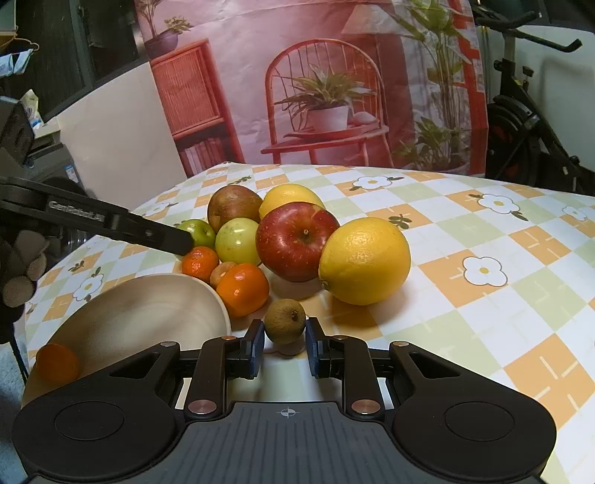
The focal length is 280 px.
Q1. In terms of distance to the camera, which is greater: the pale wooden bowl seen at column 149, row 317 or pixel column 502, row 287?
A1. The pale wooden bowl seen at column 149, row 317.

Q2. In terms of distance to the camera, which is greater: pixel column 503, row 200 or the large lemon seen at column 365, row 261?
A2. Pixel column 503, row 200.

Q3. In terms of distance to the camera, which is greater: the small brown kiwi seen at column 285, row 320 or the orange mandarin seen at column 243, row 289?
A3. The orange mandarin.

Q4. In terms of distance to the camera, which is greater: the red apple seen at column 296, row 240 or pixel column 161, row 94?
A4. Pixel column 161, row 94.

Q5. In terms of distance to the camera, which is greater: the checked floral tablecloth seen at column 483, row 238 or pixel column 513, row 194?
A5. Pixel column 513, row 194.

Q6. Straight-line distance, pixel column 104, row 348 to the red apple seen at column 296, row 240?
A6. Approx. 7.4 inches.

